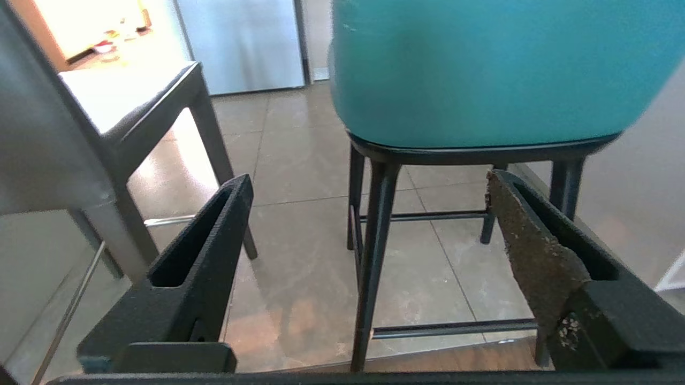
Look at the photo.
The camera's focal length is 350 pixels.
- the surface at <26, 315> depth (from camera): 32.8 inches
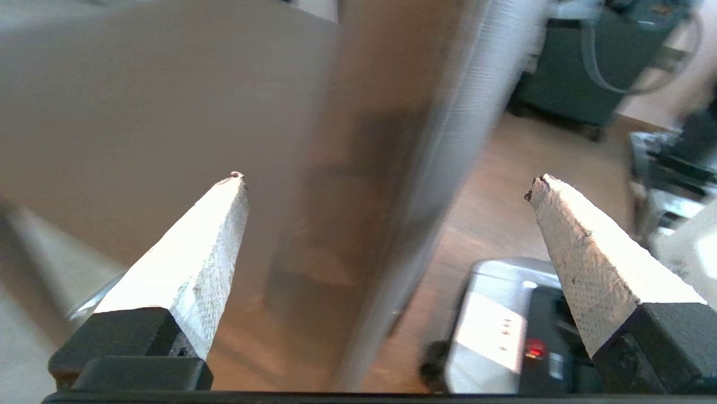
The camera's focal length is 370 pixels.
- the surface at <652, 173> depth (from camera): 20.8 inches
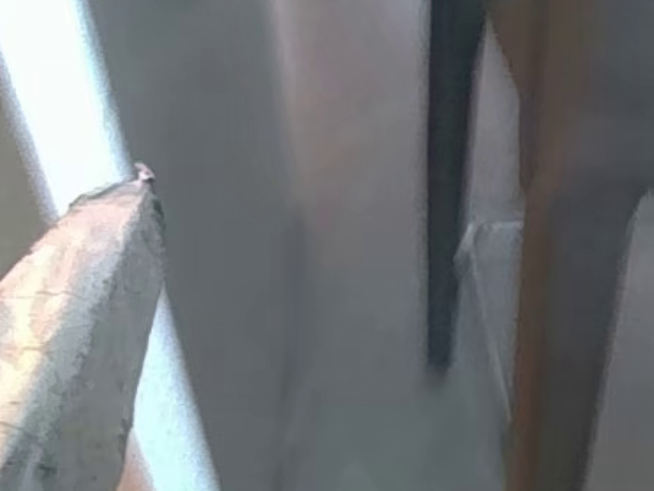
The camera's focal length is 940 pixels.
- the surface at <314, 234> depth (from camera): 44.9 inches
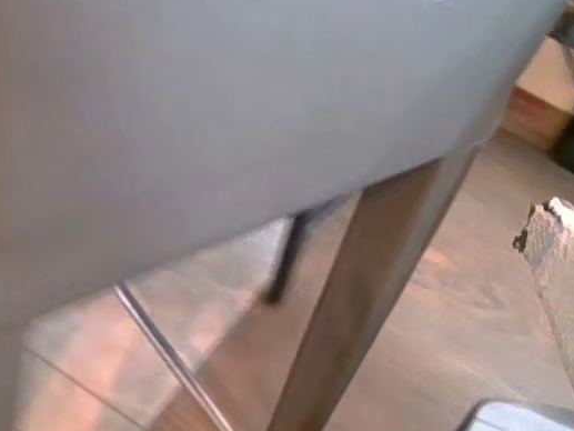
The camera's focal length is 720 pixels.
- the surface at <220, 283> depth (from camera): 42.3 inches
